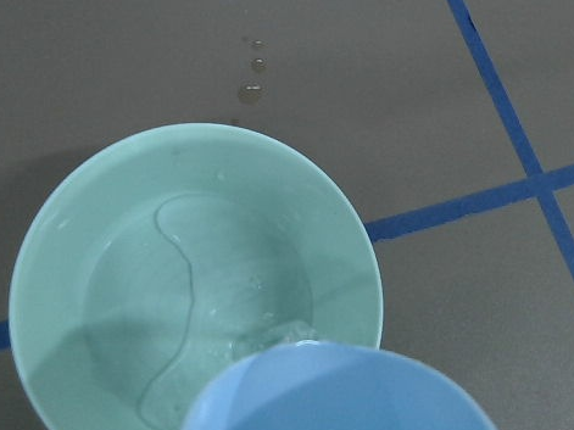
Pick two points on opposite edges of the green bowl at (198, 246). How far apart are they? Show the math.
Actual span ≈ 12.0 cm
Edge pixels: (23, 385), (337, 186)
Span in the image = sqrt((337 - 23)^2 + (385 - 186)^2) = 372 px
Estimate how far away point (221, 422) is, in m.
0.179
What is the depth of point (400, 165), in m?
0.268
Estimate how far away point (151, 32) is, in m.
0.262
